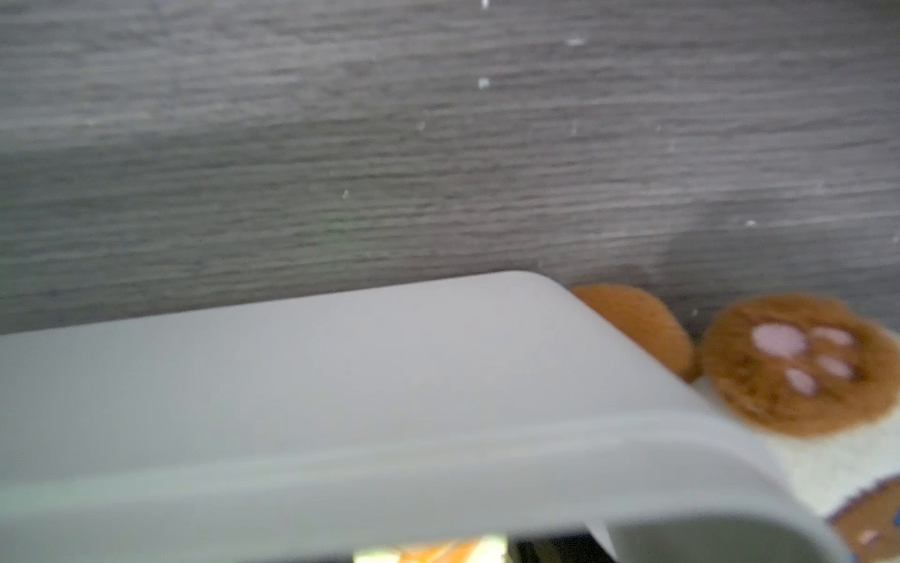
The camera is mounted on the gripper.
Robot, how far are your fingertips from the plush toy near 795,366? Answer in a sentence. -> The gap from the gripper tips to the plush toy near 795,366 is around 84 millimetres.
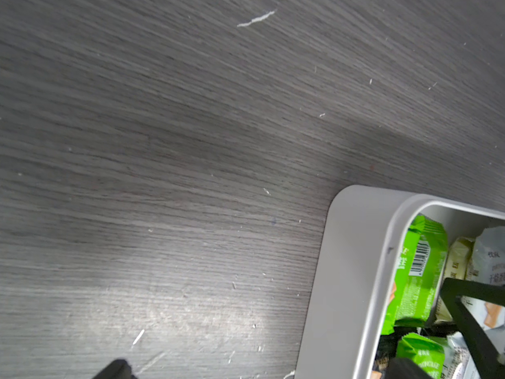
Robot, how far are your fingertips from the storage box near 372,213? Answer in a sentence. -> The gap from the gripper tips to the storage box near 372,213 is around 104 millimetres.
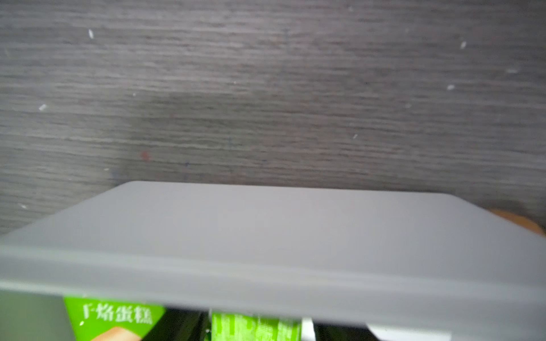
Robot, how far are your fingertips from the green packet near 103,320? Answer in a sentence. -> The gap from the gripper tips to the green packet near 103,320 is around 68 millimetres.
